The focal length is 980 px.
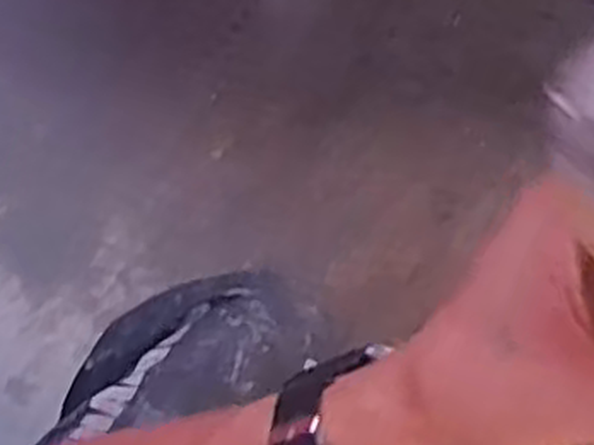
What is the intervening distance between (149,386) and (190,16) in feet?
2.401

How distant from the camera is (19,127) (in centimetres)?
113.3

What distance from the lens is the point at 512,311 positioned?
289 mm

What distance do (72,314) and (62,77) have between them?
0.314 m

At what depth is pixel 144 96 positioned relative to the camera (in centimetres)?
115.9

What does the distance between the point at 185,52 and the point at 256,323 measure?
0.675 meters

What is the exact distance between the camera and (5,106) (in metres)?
1.147

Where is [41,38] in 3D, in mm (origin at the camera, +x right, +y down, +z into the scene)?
(-315, -227, 1192)

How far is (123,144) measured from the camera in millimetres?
1121

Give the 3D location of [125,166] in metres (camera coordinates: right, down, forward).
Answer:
(-0.196, -0.064, 1.105)

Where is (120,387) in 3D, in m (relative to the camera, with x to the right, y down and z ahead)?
(-0.107, 0.099, 0.587)

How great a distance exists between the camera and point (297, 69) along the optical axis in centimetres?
119.8

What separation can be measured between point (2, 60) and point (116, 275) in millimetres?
330

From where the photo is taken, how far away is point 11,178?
1.101 meters

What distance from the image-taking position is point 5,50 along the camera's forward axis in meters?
1.177

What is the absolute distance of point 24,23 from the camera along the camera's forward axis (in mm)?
1200
